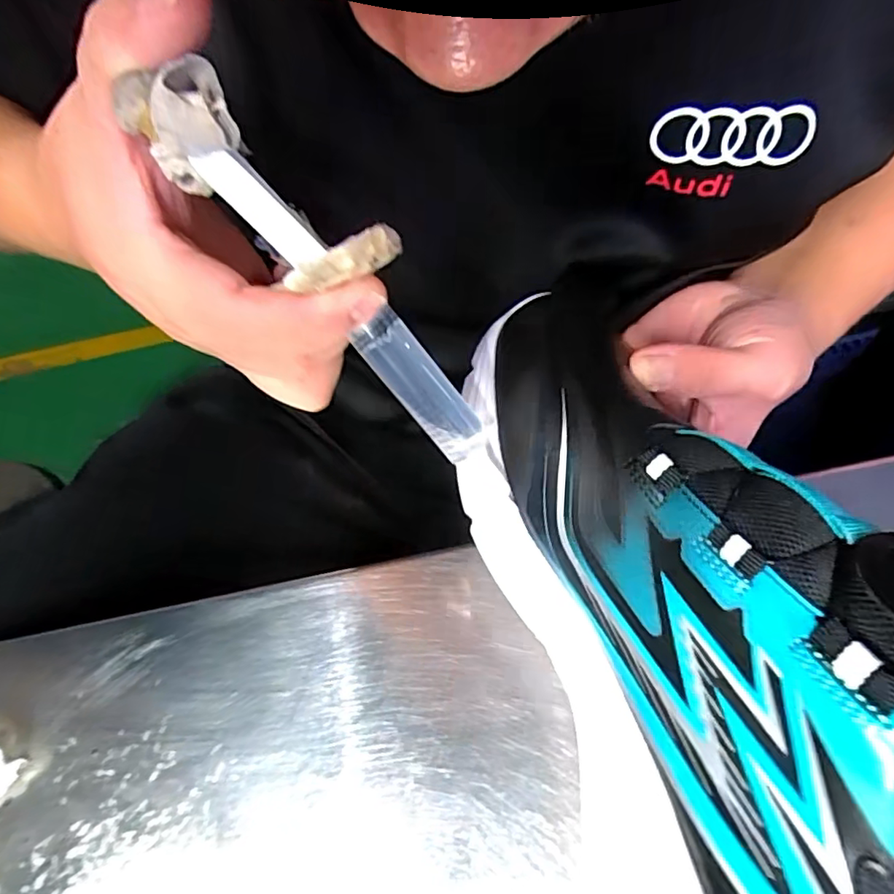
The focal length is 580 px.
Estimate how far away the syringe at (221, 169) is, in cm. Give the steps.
Opposite edges: (140, 70), (481, 450)
Actual size: about 14.6 cm
Apparent size = sqrt((481 - 140)^2 + (450 - 70)^2) = 511 px
Depth = focal length * actual size / apparent size = 580 * 14.6 / 511 = 16.6 cm
